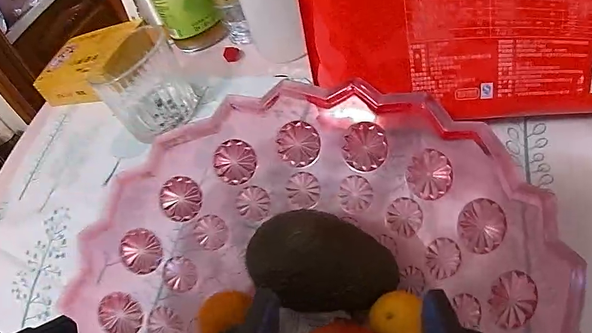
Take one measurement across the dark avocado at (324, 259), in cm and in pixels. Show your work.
True size ≈ 5.5 cm
Opposite edges: (301, 312), (343, 220)
Size in pixels = √((343 - 301)² + (312 - 220)²) = 101 px
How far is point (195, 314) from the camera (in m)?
0.21
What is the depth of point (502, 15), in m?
0.20
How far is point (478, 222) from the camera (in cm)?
18.8
